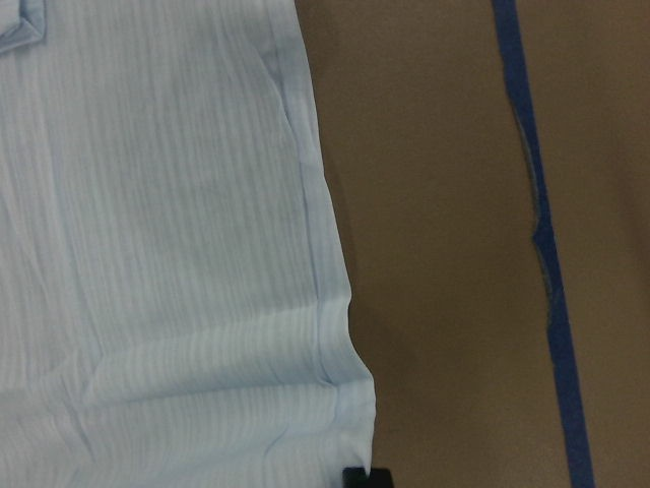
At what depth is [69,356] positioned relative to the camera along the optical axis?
0.745 ft

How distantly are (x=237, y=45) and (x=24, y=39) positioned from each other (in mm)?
105

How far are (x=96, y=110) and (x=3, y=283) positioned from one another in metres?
0.10

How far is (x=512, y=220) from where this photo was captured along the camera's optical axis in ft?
0.67

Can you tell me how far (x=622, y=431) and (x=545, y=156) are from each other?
0.404ft

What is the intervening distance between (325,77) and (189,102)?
64 mm

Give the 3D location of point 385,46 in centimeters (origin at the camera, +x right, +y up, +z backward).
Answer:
(2.6, 8.7, -20.7)

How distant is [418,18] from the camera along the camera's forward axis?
205 mm

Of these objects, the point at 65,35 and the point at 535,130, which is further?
the point at 65,35

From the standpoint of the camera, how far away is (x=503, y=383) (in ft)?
0.68

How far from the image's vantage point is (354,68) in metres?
0.21

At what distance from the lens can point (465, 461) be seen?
0.21 metres

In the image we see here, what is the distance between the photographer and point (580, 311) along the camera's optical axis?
20.2cm

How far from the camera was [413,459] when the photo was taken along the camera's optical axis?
212mm

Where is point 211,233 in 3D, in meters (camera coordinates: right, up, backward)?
(-0.053, 0.004, -0.218)

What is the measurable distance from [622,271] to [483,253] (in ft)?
0.19

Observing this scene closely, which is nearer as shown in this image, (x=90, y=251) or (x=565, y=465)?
(x=565, y=465)

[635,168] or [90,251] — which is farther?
[90,251]

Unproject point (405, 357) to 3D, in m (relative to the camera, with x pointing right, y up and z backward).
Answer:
(0.036, -0.052, -0.211)

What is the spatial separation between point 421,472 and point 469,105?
0.17 m

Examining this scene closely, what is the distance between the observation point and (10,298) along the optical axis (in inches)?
9.10
